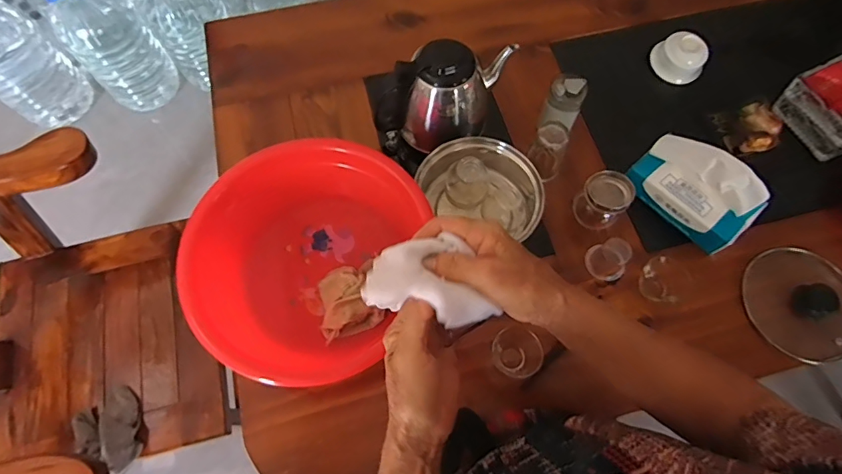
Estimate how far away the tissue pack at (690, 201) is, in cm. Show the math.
Edge pixels: (652, 146), (749, 227)
Actual size ≈ 17.2 cm
Size in pixels = √((749 − 652)² + (227 − 146)²) = 126 px
Focal length ≈ 470 px
Distance = focal length × actual size / size in pixels = 470 × 17.2 / 126 = 64.2 cm
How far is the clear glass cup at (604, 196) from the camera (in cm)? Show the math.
Edge pixels: (625, 175), (579, 223)
Actual size ≈ 9.2 cm
Size in pixels = √((625 − 579)² + (223 − 175)²) = 66 px
Distance = focal length × actual size / size in pixels = 470 × 9.2 / 66 = 65.5 cm
